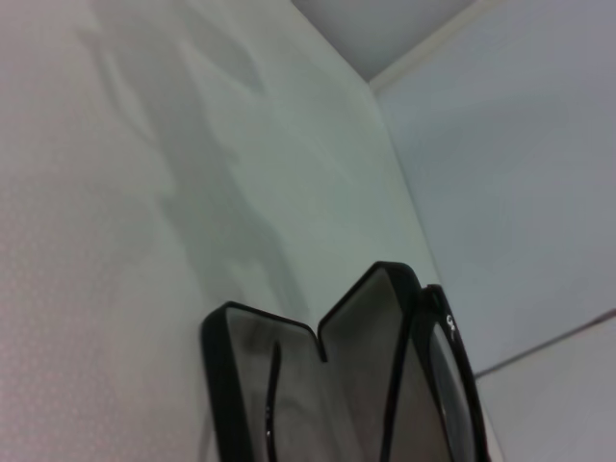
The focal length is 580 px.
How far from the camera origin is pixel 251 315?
24.5 centimetres

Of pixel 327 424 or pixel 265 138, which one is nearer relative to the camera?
pixel 327 424

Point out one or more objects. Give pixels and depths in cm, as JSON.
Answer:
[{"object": "open case", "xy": [242, 386], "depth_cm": 21.8}]

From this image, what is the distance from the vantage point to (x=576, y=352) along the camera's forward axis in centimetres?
41.2

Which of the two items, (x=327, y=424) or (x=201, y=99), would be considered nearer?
(x=327, y=424)

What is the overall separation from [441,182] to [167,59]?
0.28m

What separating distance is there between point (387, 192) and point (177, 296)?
0.29 metres

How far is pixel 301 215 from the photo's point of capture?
1.166 ft

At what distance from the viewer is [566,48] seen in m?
0.49

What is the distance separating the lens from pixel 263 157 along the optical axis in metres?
0.35

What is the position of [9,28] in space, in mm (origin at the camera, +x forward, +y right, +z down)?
(233, -121, -81)

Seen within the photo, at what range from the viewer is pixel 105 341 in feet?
0.64

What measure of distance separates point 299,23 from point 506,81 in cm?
19.5

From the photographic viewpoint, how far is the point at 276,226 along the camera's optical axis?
0.33 metres

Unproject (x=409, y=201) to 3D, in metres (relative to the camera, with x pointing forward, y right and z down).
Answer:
(0.522, 0.085, -0.028)

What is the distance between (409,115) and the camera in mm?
558

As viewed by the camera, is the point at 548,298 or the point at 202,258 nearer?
the point at 202,258

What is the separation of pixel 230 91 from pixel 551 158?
0.26m
